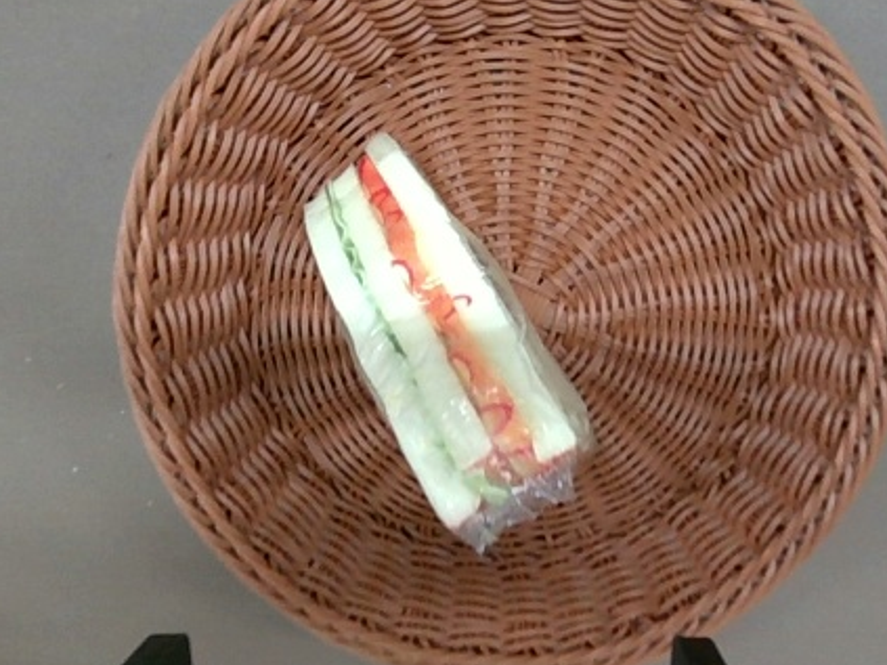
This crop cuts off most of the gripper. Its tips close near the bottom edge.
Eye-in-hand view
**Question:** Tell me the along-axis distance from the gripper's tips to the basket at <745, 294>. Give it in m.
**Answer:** roughly 0.188 m

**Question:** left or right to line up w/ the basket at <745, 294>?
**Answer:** right

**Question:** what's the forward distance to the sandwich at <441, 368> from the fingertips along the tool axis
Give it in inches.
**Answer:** roughly 3.7 in

